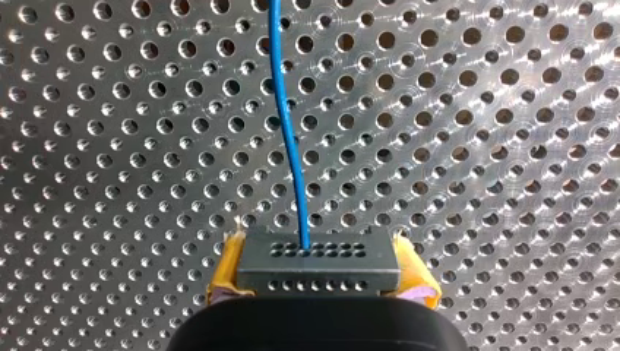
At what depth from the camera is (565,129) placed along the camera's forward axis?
0.754 ft

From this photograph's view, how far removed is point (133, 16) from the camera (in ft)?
0.723

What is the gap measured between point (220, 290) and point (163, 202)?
16.8cm

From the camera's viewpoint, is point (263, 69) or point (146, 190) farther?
point (146, 190)

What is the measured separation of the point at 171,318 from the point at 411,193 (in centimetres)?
18.4

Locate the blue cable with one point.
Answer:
(285, 125)

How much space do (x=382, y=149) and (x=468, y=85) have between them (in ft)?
0.180

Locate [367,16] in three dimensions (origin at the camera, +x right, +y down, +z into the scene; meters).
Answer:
(0.027, -0.083, 0.216)

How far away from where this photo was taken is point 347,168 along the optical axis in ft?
0.809

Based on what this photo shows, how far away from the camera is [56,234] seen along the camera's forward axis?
11.10 inches

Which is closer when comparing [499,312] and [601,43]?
[601,43]

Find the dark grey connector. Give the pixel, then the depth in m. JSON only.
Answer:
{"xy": [318, 261], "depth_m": 0.111}

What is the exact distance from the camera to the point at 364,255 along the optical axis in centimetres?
11.5

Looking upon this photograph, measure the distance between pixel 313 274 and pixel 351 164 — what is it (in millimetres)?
143

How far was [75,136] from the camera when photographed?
251 millimetres

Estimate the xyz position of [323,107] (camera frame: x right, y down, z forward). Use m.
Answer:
(0.006, -0.043, 0.234)

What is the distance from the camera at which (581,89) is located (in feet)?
0.718

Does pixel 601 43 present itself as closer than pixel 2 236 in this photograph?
Yes

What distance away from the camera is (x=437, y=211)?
0.832 feet
